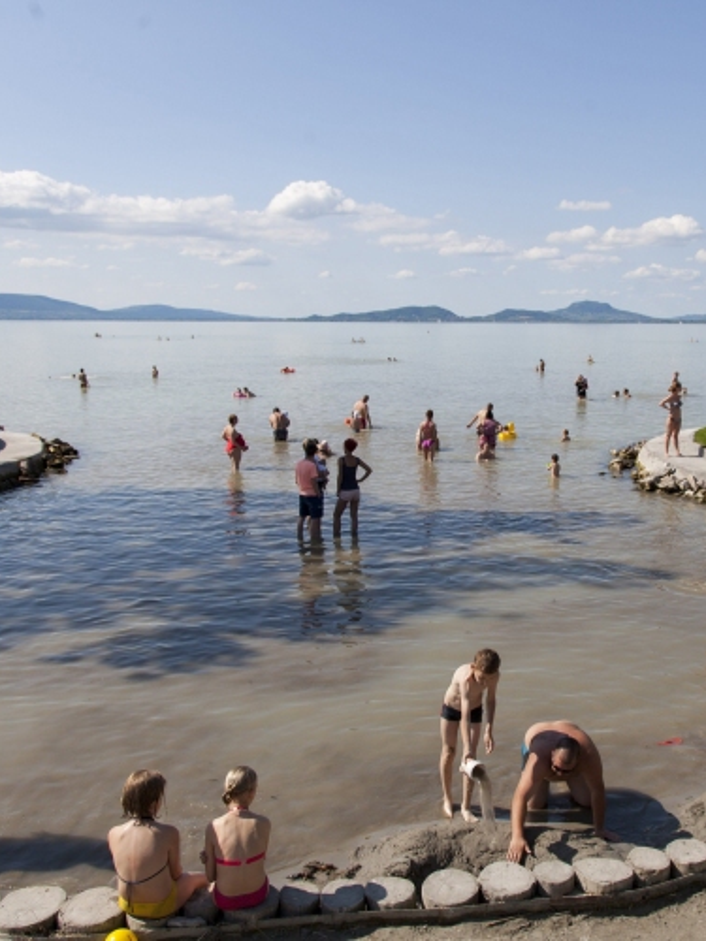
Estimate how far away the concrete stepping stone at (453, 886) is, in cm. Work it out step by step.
Edge pixels: (420, 890), (479, 890)
True size ≈ 36.0 cm
Apparent size = 479 - 420 = 59 px
Focal length ≈ 910 px
Depth = focal length × true size / apparent size = 910 × 36.0 / 59 = 555.3 cm
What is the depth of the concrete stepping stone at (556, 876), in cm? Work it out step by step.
Edge pixels: (532, 874), (575, 874)
True size ≈ 25.9 cm
Apparent size = 575 - 532 = 43 px
Depth = focal length × true size / apparent size = 910 × 25.9 / 43 = 548.1 cm
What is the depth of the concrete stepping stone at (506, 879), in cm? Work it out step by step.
Edge pixels: (477, 880), (535, 880)
True size ≈ 35.1 cm
Apparent size = 535 - 477 = 58 px
Depth = focal length × true size / apparent size = 910 × 35.1 / 58 = 550.7 cm
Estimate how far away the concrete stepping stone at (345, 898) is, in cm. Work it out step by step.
Edge pixels: (319, 896), (365, 896)
True size ≈ 27.6 cm
Apparent size = 365 - 319 = 46 px
Depth = focal length × true size / apparent size = 910 × 27.6 / 46 = 546.0 cm
